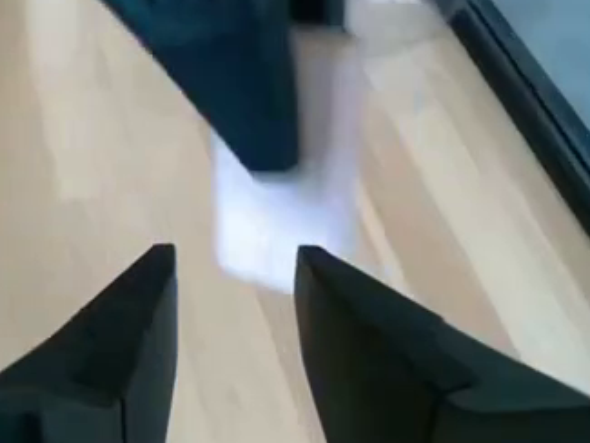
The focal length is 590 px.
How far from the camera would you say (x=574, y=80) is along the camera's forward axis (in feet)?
6.375

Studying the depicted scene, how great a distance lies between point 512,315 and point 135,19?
32.9 cm

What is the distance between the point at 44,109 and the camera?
13.30 inches

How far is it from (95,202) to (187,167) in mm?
62

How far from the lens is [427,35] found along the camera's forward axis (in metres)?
0.498

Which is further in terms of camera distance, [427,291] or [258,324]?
[427,291]

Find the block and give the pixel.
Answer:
(282, 213)

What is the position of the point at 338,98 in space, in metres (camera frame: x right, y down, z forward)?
(0.009, -0.027, 0.134)

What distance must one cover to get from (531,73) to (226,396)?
35.0cm

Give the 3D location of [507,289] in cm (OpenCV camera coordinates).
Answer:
(12.7, 4.1, 39.7)

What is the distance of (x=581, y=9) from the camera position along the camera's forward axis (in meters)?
2.142

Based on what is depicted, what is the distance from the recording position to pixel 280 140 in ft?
0.408

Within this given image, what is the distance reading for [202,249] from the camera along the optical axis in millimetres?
333

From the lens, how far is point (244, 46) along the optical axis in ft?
0.388

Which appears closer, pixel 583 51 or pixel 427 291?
pixel 427 291

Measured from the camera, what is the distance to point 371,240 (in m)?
0.378

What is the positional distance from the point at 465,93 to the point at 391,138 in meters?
0.092

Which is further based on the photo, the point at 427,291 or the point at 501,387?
the point at 427,291
